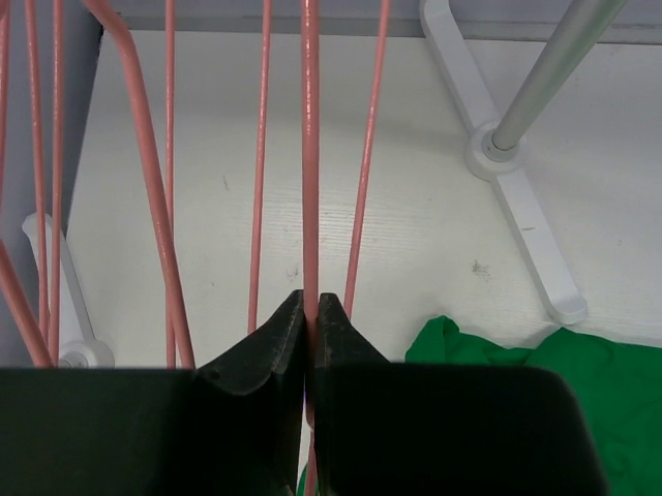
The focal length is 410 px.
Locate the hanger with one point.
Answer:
(309,155)

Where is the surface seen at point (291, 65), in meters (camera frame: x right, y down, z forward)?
(-0.043, -0.226, 0.481)

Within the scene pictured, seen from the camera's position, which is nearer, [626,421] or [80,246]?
[626,421]

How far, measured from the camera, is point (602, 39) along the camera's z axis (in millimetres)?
440

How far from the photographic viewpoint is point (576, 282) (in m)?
0.408

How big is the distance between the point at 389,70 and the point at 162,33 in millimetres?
291

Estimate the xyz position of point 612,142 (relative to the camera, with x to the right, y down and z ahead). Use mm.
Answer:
(302, -118, 421)

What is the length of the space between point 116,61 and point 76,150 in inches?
4.93

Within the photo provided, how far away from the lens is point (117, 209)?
0.484 meters

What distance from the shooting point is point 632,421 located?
374 millimetres

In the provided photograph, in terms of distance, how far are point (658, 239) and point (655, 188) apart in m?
0.053

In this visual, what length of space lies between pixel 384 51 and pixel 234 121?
19.3cm

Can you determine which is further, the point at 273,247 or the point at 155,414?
the point at 273,247

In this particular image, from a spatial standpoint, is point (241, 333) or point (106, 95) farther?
point (106, 95)

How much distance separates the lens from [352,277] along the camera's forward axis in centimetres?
43.4

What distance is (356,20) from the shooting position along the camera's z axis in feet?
1.589

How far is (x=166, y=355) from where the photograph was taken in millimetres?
454

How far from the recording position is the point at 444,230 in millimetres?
433
